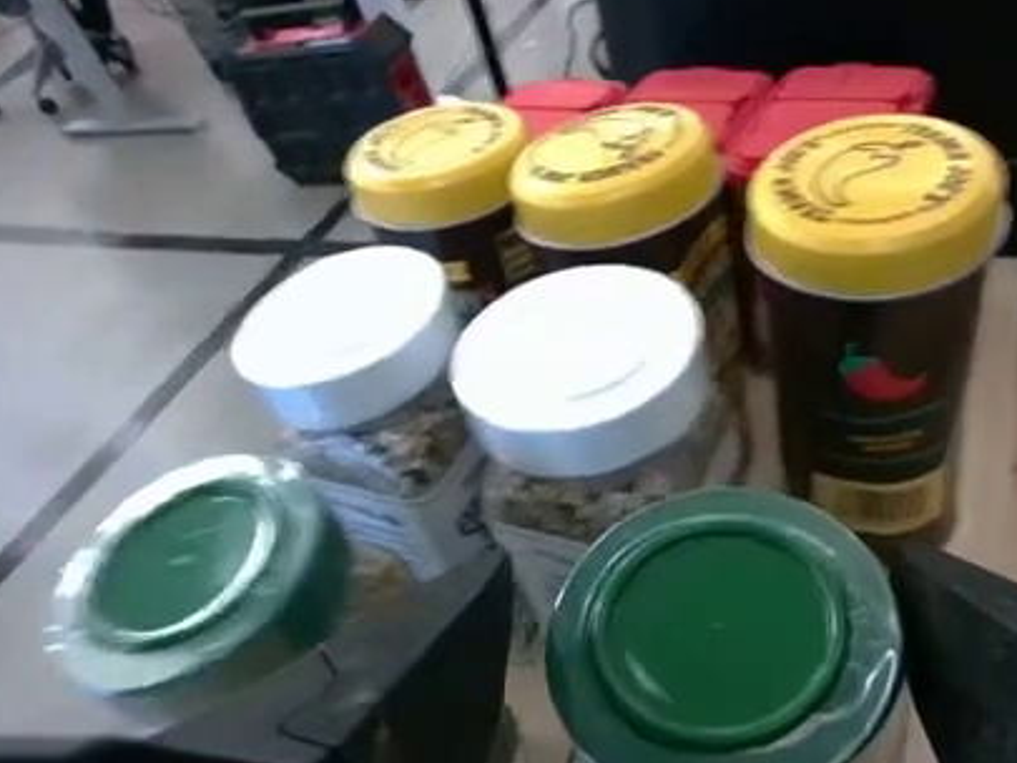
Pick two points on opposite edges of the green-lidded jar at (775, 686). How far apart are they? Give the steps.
True size ~ 4.0 cm
Edge pixels: (551, 686), (902, 686)
Size in pixels = 902 - 551 = 351 px
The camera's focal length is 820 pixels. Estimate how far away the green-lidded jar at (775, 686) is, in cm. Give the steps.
Depth = focal length * true size / size in pixels = 820 * 4.0 / 351 = 9.3 cm
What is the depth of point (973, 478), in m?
0.241
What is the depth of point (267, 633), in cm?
11.9
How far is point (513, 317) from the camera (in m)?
0.156
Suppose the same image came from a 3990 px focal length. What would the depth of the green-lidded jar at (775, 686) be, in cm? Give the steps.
Depth = focal length * true size / size in pixels = 3990 * 4.0 / 351 = 45.5 cm
